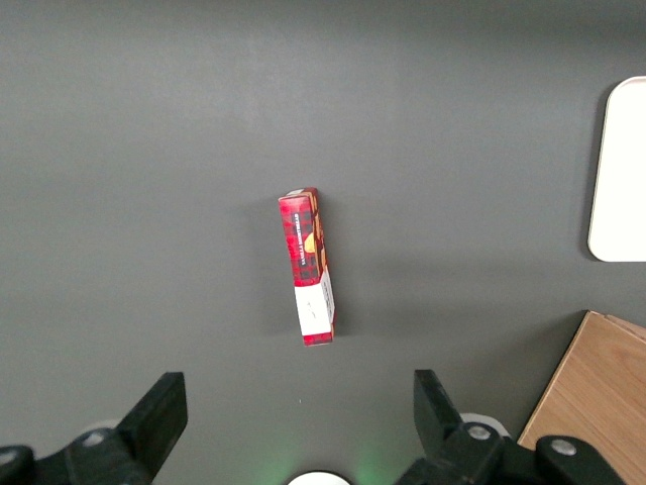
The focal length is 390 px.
Q1. Along the viewing direction, how far away is the tray at (620,172) in meters? Number only.
A1. 0.577

Q2. what is distance between the spot at (170,446) and the spot at (230,116)
Use meters. Number only.
A2. 0.536

Q3. Give me the direct distance from the spot at (105,248) to the spot at (351,66). Use meters. Number only.
A3. 0.488

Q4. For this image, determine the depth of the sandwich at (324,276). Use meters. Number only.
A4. Not in the image

